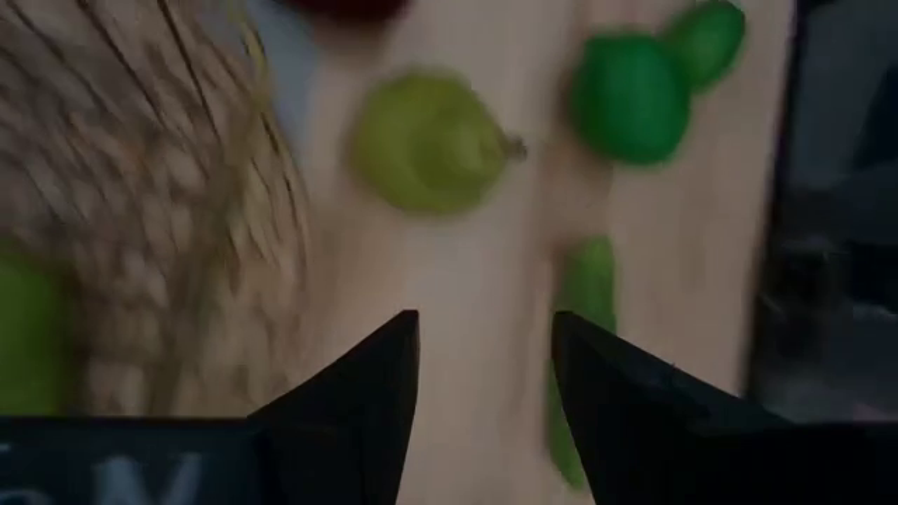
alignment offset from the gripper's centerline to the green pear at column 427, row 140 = left by 2.2 cm; up by 3.4 cm
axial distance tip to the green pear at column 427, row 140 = 11.5 cm
